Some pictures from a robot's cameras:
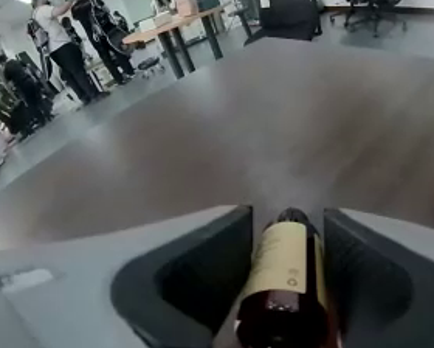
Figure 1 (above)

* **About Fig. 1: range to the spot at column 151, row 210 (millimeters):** 206
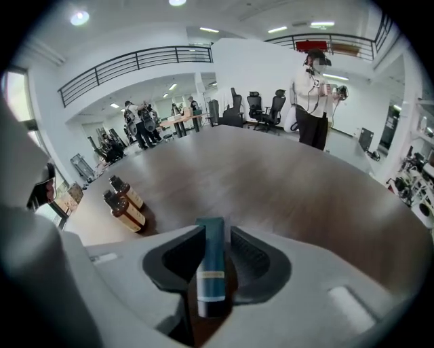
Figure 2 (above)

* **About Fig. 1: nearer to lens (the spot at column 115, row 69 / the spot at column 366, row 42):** spot at column 366, row 42
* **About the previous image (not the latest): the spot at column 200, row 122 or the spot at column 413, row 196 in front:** spot at column 413, row 196
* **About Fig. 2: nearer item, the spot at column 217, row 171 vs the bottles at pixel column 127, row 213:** bottles at pixel column 127, row 213
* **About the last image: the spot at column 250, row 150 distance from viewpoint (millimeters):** 283
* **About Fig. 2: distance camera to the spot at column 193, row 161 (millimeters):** 271
